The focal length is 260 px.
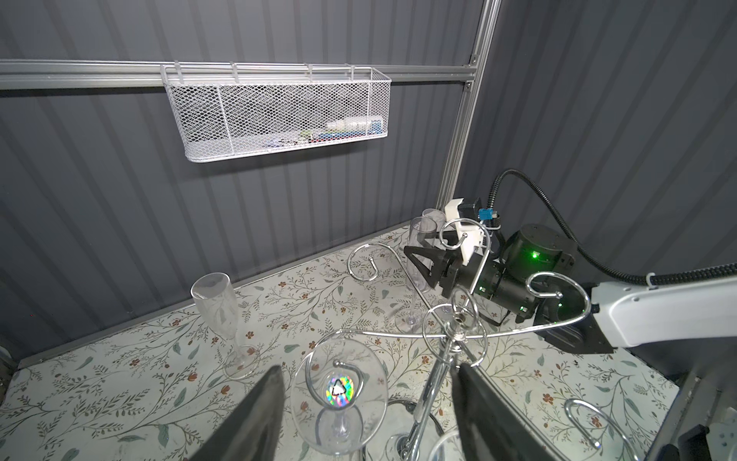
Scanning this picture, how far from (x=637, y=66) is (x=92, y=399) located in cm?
118.1

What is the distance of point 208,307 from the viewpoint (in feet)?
1.311

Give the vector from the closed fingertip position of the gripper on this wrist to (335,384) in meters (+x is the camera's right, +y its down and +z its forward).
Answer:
(-0.024, 0.056, 0.098)

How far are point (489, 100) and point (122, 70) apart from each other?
847 mm

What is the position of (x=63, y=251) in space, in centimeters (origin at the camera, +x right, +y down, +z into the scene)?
(-56.9, 3.6, 47.9)

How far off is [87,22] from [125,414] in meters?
0.581

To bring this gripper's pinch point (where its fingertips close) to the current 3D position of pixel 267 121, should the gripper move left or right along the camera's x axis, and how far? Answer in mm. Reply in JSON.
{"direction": "left", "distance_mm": 176}

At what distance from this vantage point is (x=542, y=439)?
1.466ft

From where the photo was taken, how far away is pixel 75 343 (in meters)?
0.542

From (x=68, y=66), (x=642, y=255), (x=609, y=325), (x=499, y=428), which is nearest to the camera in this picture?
(x=499, y=428)

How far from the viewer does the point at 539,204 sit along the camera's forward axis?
73.2 cm

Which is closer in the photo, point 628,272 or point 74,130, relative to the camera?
point 74,130

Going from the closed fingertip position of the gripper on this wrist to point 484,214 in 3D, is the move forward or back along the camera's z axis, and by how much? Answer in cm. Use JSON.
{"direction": "forward", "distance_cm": 27.6}

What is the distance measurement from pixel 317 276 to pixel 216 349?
276 millimetres

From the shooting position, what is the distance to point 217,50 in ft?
1.496

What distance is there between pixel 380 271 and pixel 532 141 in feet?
1.759

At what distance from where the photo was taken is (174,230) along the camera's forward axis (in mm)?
564

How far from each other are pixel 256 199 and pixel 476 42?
73.7cm

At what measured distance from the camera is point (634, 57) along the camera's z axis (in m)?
0.508

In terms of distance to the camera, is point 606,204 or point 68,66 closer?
point 68,66

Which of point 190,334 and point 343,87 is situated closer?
point 343,87

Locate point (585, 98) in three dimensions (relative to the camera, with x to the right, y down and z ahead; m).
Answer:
(0.493, -0.282, 0.585)

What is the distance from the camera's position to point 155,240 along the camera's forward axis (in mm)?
554

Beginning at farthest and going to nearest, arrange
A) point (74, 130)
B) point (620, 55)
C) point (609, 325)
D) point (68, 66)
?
point (620, 55) > point (74, 130) > point (68, 66) > point (609, 325)

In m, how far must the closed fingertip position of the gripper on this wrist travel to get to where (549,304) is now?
0.349

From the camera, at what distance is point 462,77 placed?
76.0cm

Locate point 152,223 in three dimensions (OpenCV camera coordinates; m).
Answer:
(-0.448, -0.014, 0.535)
